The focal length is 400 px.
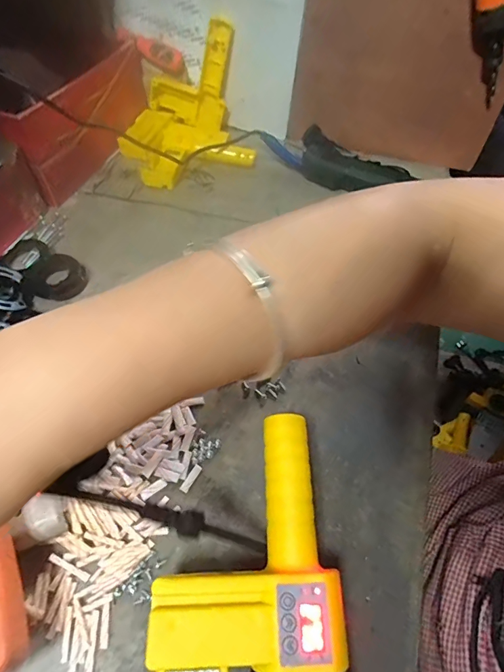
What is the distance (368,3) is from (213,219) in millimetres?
364

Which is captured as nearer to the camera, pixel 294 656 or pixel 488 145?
pixel 294 656

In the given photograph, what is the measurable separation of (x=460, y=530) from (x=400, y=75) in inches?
24.73

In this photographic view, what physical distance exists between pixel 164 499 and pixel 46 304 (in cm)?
25.5

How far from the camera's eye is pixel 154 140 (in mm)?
625

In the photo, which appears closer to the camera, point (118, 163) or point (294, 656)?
point (294, 656)

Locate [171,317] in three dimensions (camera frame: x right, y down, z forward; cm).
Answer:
(-3.0, -0.7, 15.1)

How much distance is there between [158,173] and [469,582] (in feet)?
1.967

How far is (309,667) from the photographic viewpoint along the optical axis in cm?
22.0

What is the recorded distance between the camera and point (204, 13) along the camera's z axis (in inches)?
22.02

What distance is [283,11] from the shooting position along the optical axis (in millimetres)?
524

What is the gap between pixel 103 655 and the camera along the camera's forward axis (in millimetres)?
261

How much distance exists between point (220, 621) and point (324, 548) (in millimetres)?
100

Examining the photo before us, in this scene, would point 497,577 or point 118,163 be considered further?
point 118,163

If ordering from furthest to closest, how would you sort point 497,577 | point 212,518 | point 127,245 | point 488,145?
1. point 488,145
2. point 127,245
3. point 497,577
4. point 212,518

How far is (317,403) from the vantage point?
37.2 centimetres

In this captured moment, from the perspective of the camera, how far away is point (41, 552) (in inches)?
11.73

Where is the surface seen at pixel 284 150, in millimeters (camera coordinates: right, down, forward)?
(47, -273, 594)

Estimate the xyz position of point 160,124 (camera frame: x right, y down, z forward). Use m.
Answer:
(-0.146, -0.337, 0.643)

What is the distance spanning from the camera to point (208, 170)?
598mm

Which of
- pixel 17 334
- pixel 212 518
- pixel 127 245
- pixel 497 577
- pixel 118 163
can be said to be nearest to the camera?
pixel 17 334

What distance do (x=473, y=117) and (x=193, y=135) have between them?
0.423 m

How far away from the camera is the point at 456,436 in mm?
1113
